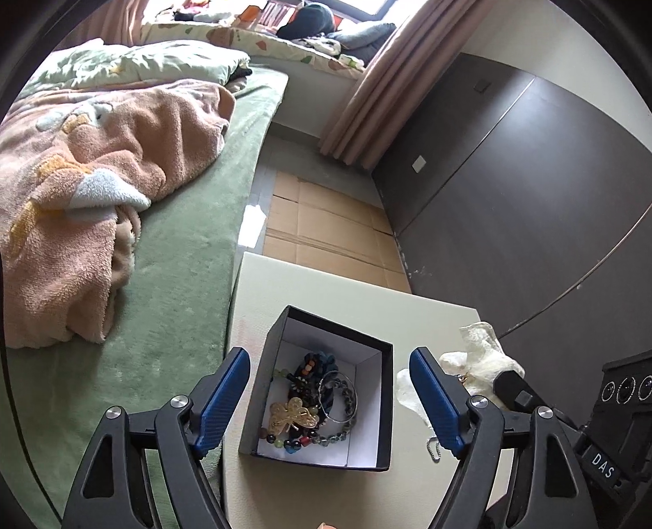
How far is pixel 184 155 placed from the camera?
0.285 meters

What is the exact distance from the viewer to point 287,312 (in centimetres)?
18.4

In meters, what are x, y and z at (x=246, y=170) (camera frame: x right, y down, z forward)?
(-0.134, -0.161, 0.393)

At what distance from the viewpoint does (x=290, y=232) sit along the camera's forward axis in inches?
39.62

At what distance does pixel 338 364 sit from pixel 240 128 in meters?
0.488

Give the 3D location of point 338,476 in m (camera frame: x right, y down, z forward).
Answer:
(0.011, 0.186, 0.165)

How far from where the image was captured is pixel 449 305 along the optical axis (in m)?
0.400

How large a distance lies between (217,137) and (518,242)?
2.908 ft

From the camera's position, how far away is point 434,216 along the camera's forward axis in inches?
42.76

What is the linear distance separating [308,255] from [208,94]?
2.259ft

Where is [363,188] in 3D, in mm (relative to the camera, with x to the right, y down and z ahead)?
(240, -488, 1558)

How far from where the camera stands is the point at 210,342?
7.89 inches

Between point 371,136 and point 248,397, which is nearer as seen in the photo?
point 248,397

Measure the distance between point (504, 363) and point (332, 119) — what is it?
162.4cm

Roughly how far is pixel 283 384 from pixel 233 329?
67 mm

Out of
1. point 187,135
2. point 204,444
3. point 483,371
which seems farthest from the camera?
point 187,135

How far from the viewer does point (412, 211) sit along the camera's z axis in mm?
1252

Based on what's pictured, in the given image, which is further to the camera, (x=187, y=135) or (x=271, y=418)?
(x=187, y=135)

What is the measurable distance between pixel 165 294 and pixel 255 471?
17.4 centimetres

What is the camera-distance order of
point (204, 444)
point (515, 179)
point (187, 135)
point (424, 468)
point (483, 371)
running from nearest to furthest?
point (204, 444) < point (483, 371) < point (424, 468) < point (187, 135) < point (515, 179)

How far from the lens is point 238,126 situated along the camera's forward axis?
46.4 centimetres

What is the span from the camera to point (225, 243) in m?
0.274
